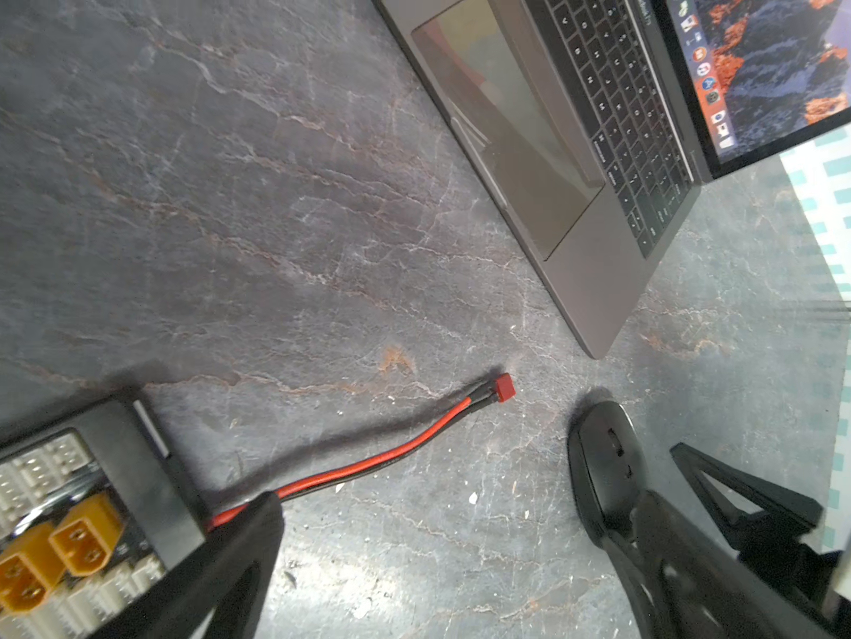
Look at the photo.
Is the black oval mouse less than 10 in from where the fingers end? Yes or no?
yes

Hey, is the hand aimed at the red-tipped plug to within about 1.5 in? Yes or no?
no

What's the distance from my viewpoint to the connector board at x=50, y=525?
4.1 in

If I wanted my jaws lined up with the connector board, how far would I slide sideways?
4.7 in left

